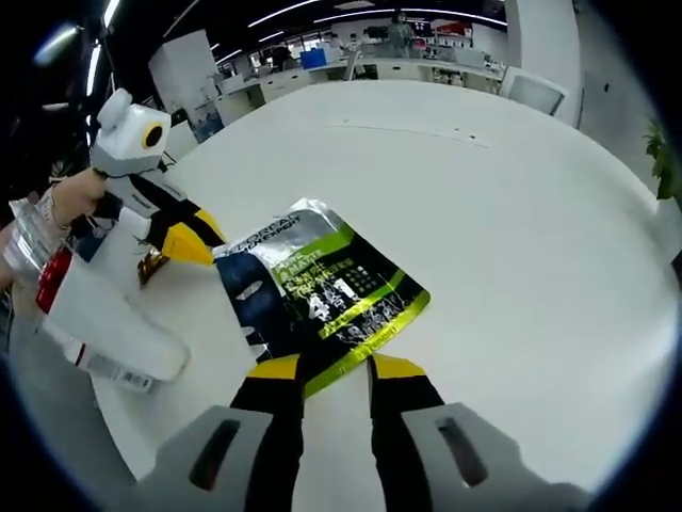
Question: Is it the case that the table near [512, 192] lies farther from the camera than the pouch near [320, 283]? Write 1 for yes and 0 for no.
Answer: 1

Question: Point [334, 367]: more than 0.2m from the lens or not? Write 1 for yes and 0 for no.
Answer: 0

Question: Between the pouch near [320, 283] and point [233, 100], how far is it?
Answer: 3.729m

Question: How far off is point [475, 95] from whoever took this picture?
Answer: 0.472m

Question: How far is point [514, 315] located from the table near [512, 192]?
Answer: 0.149m

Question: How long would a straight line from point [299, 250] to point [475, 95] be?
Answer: 0.745m

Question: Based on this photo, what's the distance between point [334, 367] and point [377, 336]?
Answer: 0.032m

